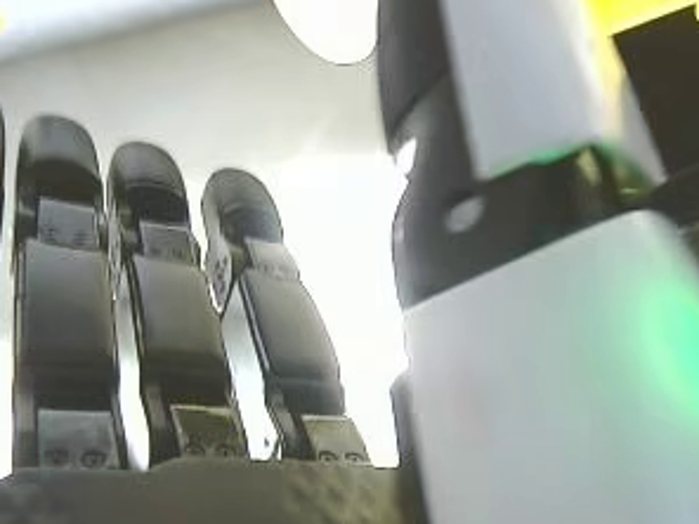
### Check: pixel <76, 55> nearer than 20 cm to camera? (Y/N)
N

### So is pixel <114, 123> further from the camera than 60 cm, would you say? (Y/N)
N

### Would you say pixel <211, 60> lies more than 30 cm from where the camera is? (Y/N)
Y

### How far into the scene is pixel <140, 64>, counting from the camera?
The distance between the lens and pixel <140, 64> is 41 cm.

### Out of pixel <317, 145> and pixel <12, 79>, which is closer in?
In the depth comparison of pixel <317, 145> and pixel <12, 79>, the closer one is pixel <12, 79>.

